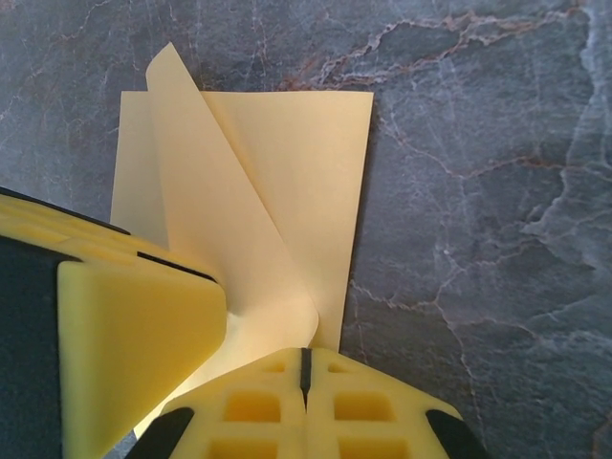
Q1. How far off is the paper located at (287,163) from whoever took this picture?
A1. 9.5cm

Q2. I'm trying to figure out if the point at (294,344) or the point at (112,34) is closer to the camera. Which?
A2. the point at (294,344)

Q3. Find the real distance, not the image one, between the point at (554,100) and the paper located at (287,163).
A3. 5.8cm

Q4. Quick one: the point at (125,314) or the point at (93,209), which is farther out from the camera?
A4. the point at (93,209)

Q5. Which is closest to the camera between the point at (336,206) and the point at (554,100)?
A5. the point at (554,100)

